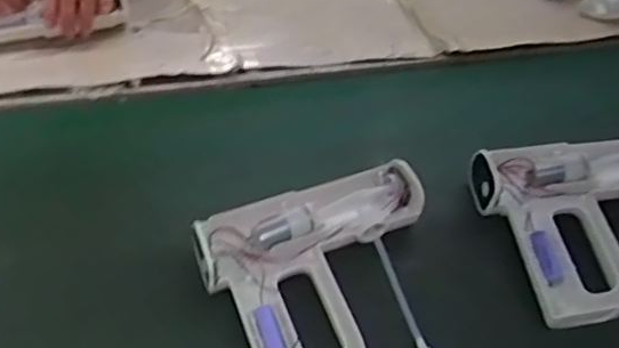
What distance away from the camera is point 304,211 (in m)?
0.584

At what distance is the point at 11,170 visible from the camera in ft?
2.212

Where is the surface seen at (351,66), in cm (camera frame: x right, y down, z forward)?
(4.8, -12.5, 76.8)

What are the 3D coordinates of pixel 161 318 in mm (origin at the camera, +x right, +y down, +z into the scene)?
(-168, 164, 712)

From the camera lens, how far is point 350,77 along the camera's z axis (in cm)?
77.2

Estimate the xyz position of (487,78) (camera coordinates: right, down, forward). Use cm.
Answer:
(21.5, -11.6, 81.2)

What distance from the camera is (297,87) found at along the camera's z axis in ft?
2.498

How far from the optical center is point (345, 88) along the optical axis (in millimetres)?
780

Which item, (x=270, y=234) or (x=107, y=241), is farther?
(x=107, y=241)

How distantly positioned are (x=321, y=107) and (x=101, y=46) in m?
0.288

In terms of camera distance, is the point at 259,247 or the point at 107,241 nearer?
the point at 259,247

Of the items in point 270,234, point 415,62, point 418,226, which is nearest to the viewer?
point 270,234

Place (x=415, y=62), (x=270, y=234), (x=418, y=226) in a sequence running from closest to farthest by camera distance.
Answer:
(x=270, y=234)
(x=418, y=226)
(x=415, y=62)

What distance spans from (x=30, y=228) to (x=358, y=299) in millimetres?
373

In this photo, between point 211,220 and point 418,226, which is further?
point 418,226

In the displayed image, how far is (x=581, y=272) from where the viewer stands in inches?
22.49

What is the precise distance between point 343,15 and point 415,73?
6.25 inches

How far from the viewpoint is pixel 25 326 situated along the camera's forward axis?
0.699 m

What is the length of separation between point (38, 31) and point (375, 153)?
0.440 meters

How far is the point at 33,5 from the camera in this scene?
2.570ft

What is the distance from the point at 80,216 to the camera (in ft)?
2.264

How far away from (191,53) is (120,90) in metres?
0.106

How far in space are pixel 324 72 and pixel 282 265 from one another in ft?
0.947
